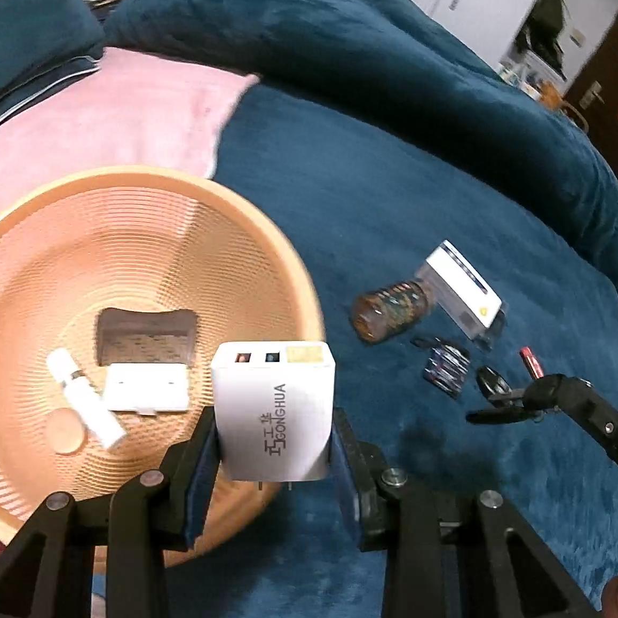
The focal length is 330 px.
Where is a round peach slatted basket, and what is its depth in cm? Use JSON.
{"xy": [13, 277], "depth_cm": 21.1}
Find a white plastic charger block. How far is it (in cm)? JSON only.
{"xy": [274, 416], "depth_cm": 10.2}
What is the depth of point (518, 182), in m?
0.502
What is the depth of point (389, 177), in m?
0.459
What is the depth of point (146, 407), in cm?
22.6
